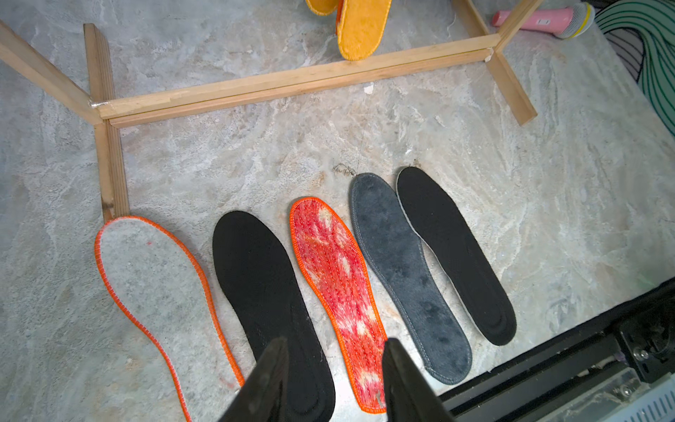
<question>If you stretched a string from the surface at (544, 171) straight to the surface at (603, 356), how long would it be?
A: 60.7 cm
B: 38.8 cm
C: 24.8 cm
D: 95.0 cm</question>
<answer>C: 24.8 cm</answer>
<question>Distance to the surface at (573, 99) exceeds distance to the surface at (603, 356) by how much?
A: 12.1 cm
B: 26.4 cm
C: 57.5 cm</question>
<answer>A: 12.1 cm</answer>
<question>distance from camera to the surface at (152, 344)?
A: 15.8 cm
B: 6.7 cm
C: 24.3 cm
D: 10.3 cm</question>
<answer>C: 24.3 cm</answer>
<question>Tell me if the surface at (544, 171) is nearer to the camera than 20 cm.
A: No
B: Yes</question>
<answer>A: No</answer>
